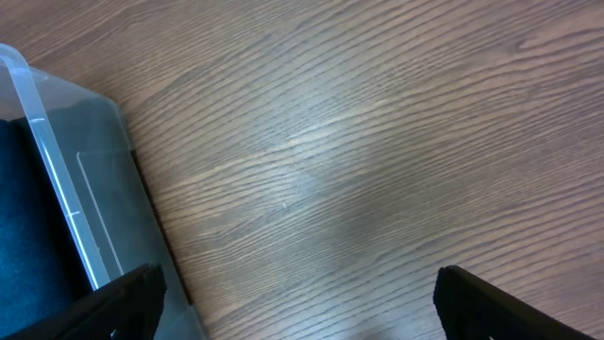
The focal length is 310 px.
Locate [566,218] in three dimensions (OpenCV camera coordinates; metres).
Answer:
(0.292, 0.054, 0.330)

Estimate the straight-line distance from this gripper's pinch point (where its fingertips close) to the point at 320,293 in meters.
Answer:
0.291

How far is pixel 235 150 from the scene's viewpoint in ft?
1.196

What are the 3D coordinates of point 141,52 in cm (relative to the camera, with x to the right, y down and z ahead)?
(-19.3, -14.2, 37.1)

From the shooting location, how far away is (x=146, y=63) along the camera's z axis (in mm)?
371

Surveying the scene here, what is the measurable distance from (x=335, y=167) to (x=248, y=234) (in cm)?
13.1

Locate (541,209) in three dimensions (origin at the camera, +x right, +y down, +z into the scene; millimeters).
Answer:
(265, 44, 332)

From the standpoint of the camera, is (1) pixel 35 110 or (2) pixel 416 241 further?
(2) pixel 416 241

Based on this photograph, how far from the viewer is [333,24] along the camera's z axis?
34.6 cm

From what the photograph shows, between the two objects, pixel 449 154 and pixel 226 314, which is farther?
pixel 226 314

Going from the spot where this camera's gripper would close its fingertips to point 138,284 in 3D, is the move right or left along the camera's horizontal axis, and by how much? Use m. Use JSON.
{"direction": "left", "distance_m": 0.042}

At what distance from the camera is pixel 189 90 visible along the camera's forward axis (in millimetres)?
367

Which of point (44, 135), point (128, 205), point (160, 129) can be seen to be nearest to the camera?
point (44, 135)

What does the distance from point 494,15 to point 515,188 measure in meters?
0.189

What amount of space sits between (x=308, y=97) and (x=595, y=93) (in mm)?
304

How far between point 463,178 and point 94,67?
46.0cm

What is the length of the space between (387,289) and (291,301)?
0.114 m

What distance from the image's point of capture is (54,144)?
24.5cm

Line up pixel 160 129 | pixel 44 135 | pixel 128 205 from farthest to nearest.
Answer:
pixel 160 129, pixel 128 205, pixel 44 135

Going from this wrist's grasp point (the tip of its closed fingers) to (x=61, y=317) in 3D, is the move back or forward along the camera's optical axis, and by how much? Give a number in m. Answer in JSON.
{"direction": "back", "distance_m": 0.035}

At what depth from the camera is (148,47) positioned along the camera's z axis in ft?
1.212

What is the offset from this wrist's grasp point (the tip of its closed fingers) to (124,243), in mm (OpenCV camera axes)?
(-170, 38, 201)

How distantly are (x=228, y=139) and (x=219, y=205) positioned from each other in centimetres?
8.0

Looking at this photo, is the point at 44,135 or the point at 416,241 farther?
the point at 416,241

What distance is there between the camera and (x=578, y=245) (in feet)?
1.084

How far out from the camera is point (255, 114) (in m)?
0.360

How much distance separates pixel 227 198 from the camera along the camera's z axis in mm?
368
